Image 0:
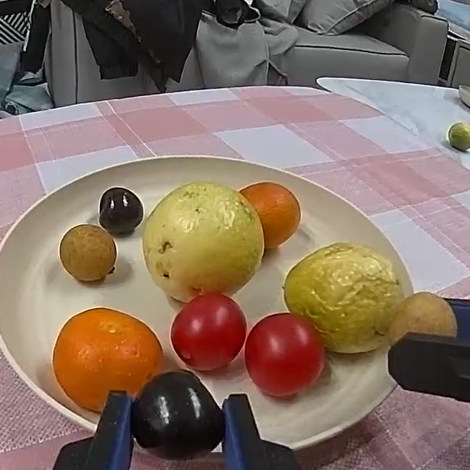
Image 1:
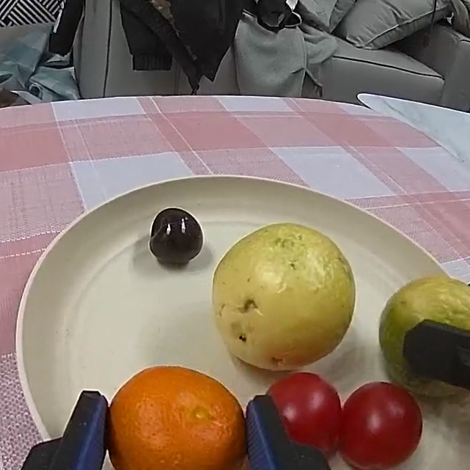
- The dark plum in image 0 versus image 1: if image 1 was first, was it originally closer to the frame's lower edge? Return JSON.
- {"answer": "no"}
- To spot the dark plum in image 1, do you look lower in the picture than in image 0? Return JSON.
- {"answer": "no"}
